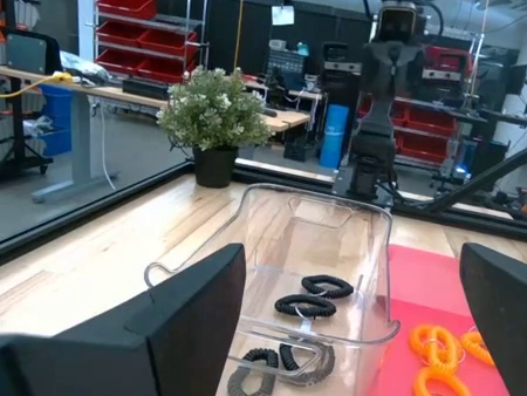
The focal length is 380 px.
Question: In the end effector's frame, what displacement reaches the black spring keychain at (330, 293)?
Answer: left 0.0 cm, down 20.6 cm, forward 28.9 cm

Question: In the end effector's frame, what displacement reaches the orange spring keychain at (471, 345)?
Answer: right 14.8 cm, down 22.8 cm, forward 22.6 cm

